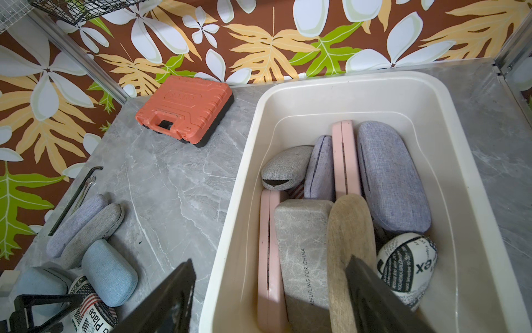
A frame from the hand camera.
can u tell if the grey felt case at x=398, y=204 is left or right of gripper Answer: Right.
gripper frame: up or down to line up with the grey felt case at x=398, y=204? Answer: Down.
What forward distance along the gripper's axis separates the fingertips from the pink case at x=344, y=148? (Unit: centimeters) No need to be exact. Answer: 19 cm.
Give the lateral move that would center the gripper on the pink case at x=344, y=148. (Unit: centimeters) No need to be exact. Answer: Right 11 cm.
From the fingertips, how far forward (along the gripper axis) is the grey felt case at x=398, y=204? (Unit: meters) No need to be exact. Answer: 0.10 m.
